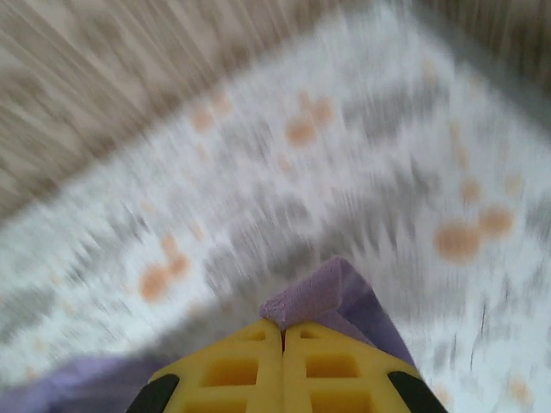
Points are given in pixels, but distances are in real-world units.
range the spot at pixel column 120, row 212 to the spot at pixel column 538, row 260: 0.53 m.
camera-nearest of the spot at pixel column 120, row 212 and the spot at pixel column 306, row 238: The spot at pixel column 306, row 238.
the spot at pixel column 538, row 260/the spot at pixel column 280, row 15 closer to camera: The spot at pixel column 538, row 260.
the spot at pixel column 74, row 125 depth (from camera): 0.55 m.
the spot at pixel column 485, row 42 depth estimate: 0.44 m.
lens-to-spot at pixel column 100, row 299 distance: 0.46 m.
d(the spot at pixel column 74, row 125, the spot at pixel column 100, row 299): 0.29 m.
